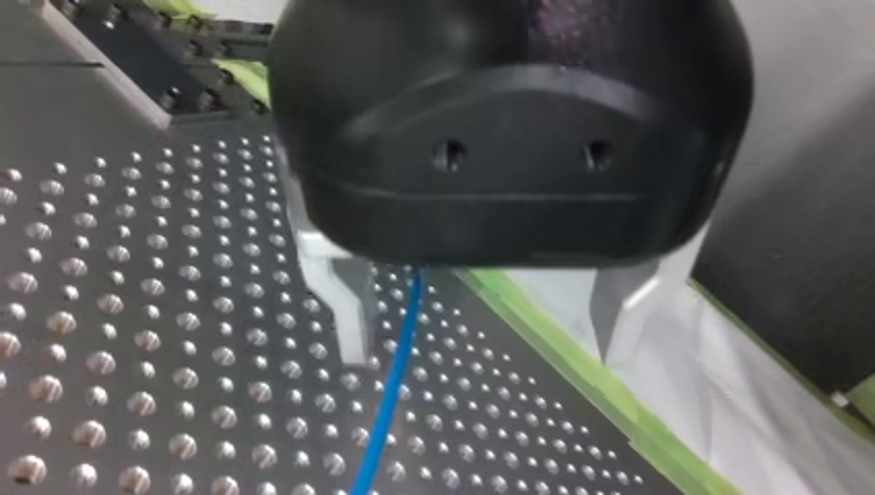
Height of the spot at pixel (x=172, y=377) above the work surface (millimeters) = 0
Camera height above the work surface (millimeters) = 188
